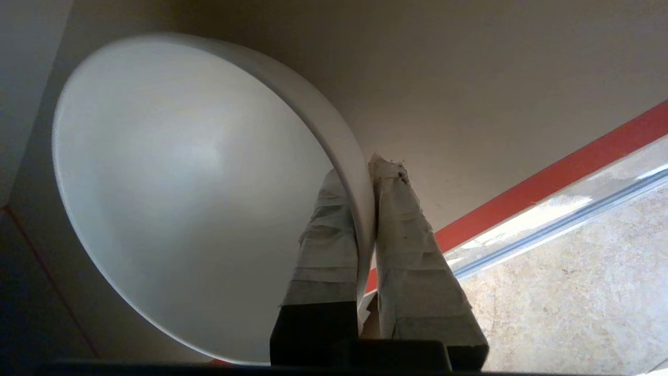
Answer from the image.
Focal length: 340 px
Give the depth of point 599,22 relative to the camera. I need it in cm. 11 cm.
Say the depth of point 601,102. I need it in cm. 12 cm.
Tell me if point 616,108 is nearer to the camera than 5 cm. No.
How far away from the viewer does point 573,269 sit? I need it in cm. 57 cm.
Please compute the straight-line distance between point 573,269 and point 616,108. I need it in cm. 58 cm.
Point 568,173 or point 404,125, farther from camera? Point 404,125.
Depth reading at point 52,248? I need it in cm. 34 cm.
